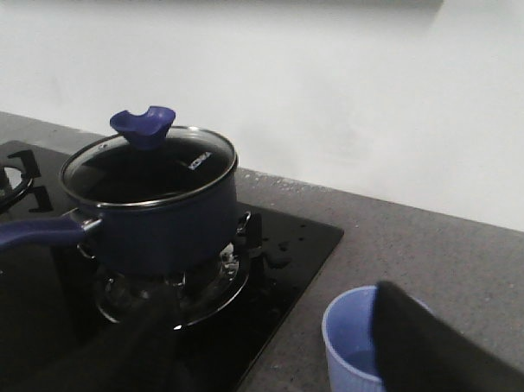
Horizontal direction the cup at 356,383 must be moved in the image to align with the gripper: left.
As viewed by the camera, the pot at 185,224 sits, relative to the gripper fingers, on the left.
The cup at 356,383 is the target; the vertical direction the pot at 185,224 needs to travel in the image is down.
